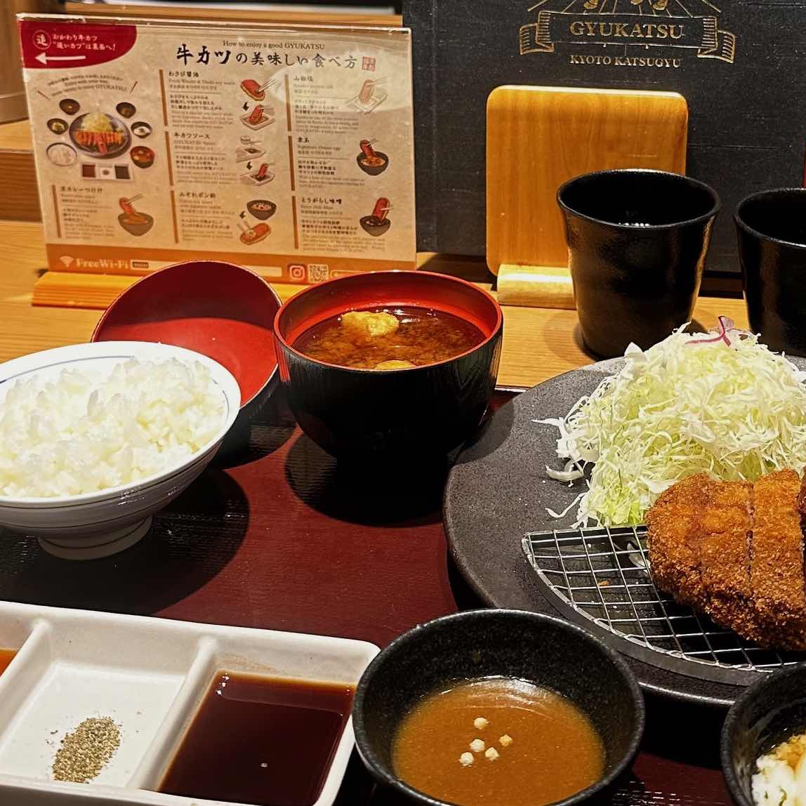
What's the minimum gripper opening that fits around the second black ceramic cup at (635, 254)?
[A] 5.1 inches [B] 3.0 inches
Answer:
B
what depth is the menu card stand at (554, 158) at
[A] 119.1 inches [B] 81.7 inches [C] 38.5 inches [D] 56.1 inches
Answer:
C
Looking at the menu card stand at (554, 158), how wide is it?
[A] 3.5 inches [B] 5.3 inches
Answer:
B
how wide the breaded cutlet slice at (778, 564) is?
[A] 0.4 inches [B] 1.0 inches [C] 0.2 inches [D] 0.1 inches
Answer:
B
